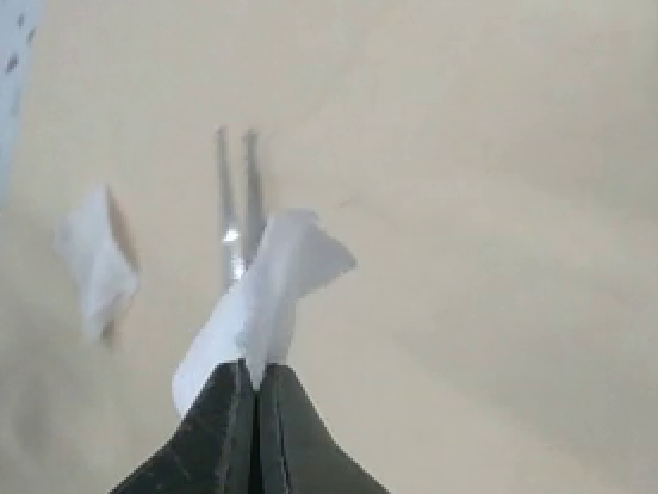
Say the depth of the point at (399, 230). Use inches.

13.1 inches

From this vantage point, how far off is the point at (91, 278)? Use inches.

18.3 inches

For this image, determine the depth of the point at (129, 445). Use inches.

17.2 inches

